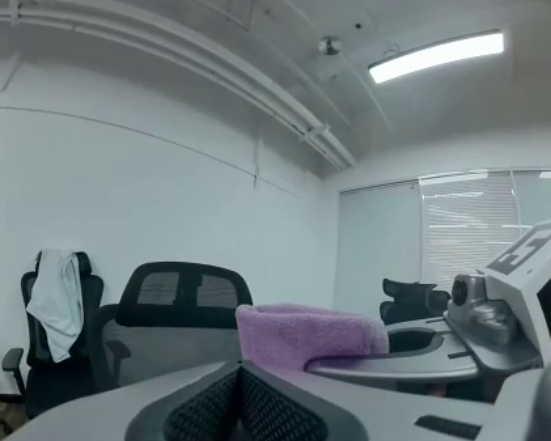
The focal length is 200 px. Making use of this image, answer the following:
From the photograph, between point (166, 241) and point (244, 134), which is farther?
point (244, 134)

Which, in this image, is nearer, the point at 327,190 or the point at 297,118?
the point at 297,118

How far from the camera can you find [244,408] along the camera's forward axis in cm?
7.0

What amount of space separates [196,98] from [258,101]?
613 millimetres

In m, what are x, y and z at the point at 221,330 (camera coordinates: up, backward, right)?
(-0.308, -0.484, -0.145)

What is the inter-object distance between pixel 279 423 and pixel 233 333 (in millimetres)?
521

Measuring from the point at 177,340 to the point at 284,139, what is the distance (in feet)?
9.110

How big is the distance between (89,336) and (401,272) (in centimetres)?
277.2

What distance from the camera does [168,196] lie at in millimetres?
1453

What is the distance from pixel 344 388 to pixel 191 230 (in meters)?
1.650

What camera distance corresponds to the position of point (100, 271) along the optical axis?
967 millimetres

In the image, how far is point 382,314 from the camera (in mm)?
1415

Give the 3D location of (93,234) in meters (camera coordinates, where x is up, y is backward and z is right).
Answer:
(-0.035, -0.989, -1.194)

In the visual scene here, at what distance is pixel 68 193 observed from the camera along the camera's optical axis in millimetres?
907

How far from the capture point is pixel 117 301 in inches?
39.36

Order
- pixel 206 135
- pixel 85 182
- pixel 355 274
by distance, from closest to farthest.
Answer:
1. pixel 85 182
2. pixel 206 135
3. pixel 355 274

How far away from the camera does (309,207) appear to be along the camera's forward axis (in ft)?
9.423

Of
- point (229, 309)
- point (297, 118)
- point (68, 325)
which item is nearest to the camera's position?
point (229, 309)

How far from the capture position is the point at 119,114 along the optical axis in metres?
1.257

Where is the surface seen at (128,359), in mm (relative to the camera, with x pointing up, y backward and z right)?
(-336, -327, -360)

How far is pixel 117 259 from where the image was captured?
107.2 centimetres

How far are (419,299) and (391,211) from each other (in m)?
1.689

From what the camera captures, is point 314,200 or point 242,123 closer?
point 242,123
